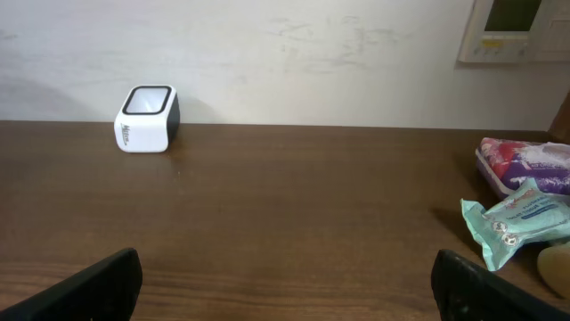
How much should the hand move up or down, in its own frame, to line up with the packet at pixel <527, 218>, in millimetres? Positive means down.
+112

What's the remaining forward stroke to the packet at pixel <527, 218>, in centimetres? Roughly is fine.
18

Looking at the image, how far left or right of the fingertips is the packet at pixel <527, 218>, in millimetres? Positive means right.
+259

